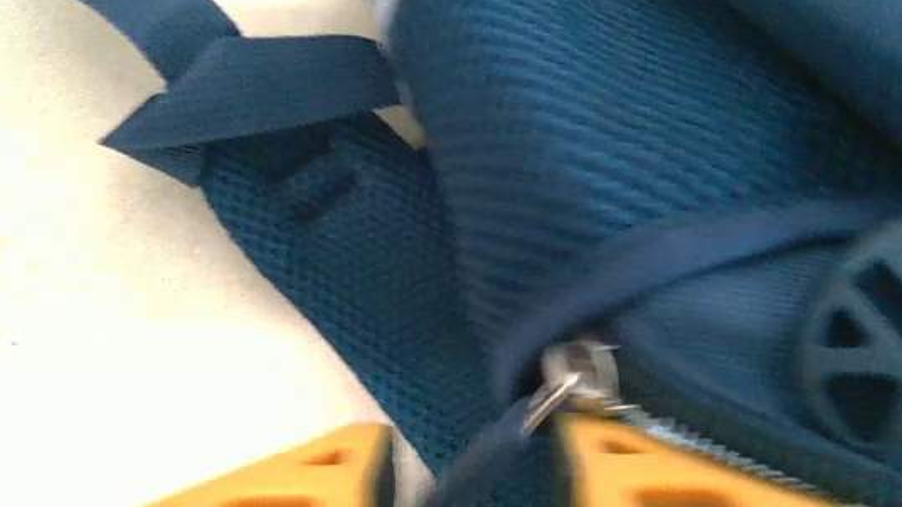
[request] Whether the bag at x=803, y=223 is to the gripper's right.
A. No
B. Yes
[reply] B
[request] Up or down relative to the camera picture to get the arm pointing at the bag at x=803, y=223?
A. up
B. down
[reply] A
[request] What's the approach-axis offset to the bag at x=803, y=223 from the fingertips?
[reply] 11 millimeters
